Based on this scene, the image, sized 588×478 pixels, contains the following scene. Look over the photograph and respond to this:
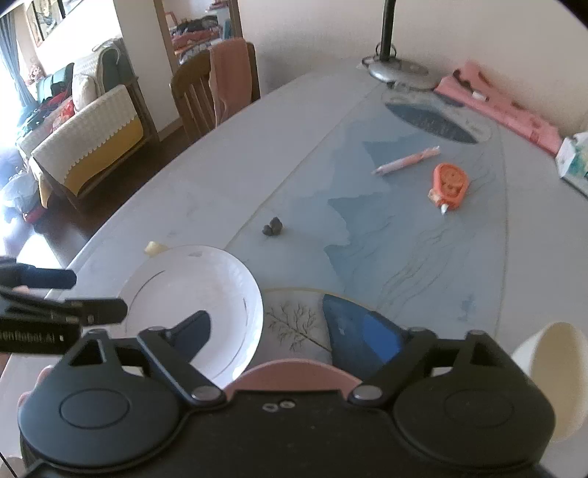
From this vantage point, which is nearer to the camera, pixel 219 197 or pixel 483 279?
pixel 483 279

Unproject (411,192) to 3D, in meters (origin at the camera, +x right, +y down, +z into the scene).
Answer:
(0.152, -0.071, 0.310)

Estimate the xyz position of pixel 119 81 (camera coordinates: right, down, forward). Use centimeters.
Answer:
(-109.6, -109.1, 127.0)

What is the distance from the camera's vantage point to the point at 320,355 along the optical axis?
0.21 metres

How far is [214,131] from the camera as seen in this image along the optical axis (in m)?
0.42

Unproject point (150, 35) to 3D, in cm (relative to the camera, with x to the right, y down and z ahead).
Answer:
(-93.5, -145.4, 123.8)

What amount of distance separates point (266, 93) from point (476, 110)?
33.66 inches

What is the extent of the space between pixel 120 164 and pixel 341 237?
1949 mm

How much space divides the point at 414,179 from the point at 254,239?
0.22 metres

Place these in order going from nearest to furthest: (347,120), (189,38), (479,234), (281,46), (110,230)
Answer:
(479,234) < (110,230) < (347,120) < (281,46) < (189,38)

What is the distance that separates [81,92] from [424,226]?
194.6cm

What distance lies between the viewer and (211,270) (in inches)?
10.40

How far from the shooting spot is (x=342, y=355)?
212 millimetres

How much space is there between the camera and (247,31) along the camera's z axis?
81.8 centimetres

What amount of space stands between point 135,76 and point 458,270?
6.385 ft

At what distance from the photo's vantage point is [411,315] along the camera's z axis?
22.6 centimetres

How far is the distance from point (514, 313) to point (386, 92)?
1.605 feet

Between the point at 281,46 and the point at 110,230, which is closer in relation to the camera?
the point at 110,230

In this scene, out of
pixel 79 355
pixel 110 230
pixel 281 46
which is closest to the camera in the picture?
pixel 79 355

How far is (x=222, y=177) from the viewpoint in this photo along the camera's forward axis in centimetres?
34.9

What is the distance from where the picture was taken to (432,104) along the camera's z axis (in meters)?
0.46

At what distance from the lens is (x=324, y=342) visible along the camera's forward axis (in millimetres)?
220

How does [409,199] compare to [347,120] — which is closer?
[409,199]
